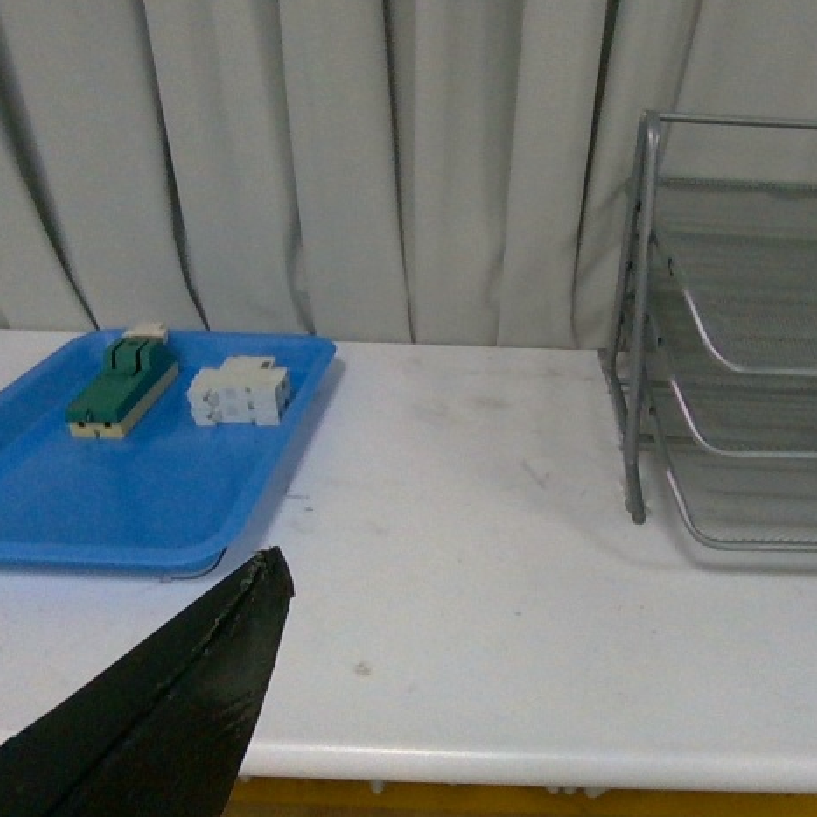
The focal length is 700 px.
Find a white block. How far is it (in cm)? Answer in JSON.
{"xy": [240, 394], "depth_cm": 59.5}
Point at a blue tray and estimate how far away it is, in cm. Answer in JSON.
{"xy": [44, 488], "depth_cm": 52.6}
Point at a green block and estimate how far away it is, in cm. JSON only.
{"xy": [119, 389], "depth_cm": 59.7}
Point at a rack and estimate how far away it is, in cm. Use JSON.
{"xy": [814, 504], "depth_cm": 52.9}
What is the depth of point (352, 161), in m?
0.630
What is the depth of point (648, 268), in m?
0.486
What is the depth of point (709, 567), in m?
0.470
